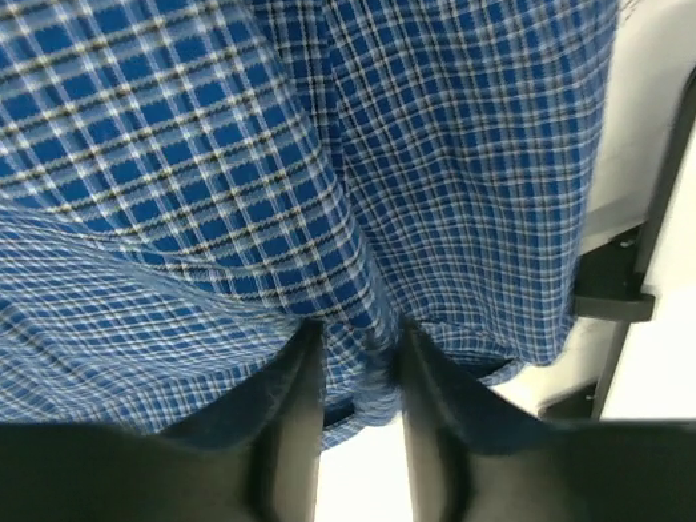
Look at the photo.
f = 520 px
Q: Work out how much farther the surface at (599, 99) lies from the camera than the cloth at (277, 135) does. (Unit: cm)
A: 2.2 cm.
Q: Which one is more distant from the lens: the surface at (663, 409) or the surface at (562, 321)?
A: The surface at (663, 409).
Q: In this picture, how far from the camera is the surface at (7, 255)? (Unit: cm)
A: 14.7 cm.
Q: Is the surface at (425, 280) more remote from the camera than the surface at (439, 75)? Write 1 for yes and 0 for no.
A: 1
